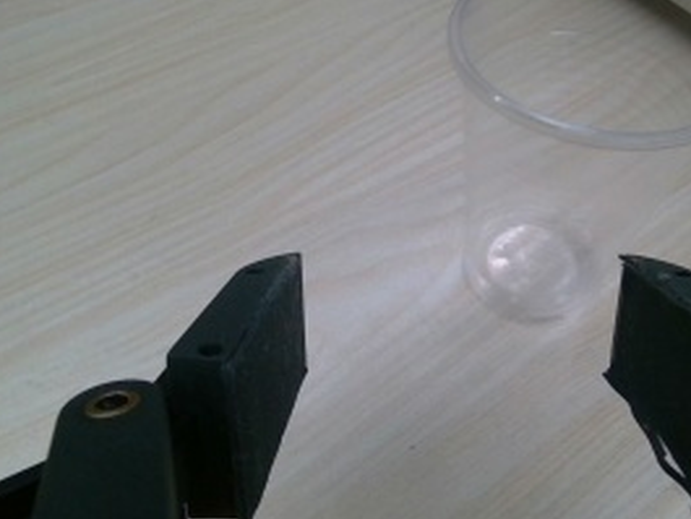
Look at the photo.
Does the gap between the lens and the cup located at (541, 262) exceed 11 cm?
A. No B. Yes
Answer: B. Yes
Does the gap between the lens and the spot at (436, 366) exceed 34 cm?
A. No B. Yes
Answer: A. No
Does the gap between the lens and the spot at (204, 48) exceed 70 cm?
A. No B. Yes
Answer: A. No
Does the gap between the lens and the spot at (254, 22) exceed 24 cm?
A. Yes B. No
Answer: A. Yes
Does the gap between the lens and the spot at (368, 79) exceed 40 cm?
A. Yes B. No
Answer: B. No
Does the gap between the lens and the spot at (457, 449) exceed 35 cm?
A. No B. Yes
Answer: A. No
